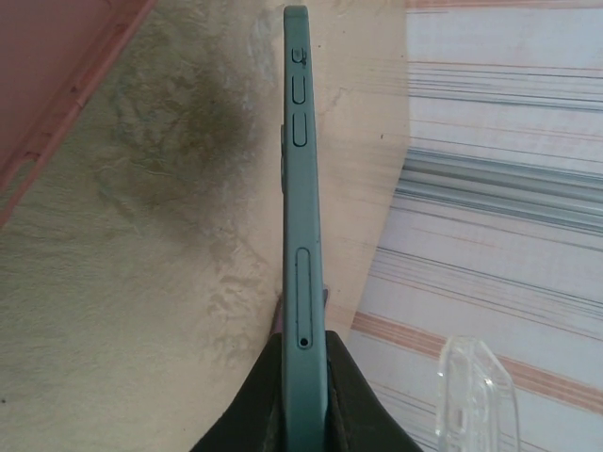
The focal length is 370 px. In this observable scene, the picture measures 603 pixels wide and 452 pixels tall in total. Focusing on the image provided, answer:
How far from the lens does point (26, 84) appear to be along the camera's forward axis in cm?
8.1

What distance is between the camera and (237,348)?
0.669 feet

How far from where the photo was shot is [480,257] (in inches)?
20.84

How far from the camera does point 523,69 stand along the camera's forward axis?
1.259ft

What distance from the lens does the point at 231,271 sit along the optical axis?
0.591ft

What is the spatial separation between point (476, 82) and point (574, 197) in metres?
0.24

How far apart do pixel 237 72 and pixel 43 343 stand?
0.384 ft

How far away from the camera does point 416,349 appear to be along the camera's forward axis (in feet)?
1.65

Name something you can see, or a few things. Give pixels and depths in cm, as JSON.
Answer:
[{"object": "bench", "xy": [141, 264], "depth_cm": 12.6}, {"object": "bare phone", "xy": [302, 217], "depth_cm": 8.2}]

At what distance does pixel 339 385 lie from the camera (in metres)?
0.07

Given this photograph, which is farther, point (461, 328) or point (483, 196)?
point (483, 196)

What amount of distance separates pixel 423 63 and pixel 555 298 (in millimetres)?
351

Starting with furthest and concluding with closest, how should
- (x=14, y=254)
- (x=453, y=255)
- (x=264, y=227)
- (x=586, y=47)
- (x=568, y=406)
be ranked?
(x=453, y=255) > (x=568, y=406) > (x=586, y=47) > (x=264, y=227) > (x=14, y=254)

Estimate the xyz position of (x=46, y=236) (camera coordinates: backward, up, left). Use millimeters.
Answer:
(-95, -3, 65)

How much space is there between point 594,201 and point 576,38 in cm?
26.2

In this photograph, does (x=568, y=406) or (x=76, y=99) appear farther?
(x=568, y=406)

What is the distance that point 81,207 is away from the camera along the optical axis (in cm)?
10.2

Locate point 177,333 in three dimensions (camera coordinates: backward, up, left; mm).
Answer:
(-153, -46, 50)
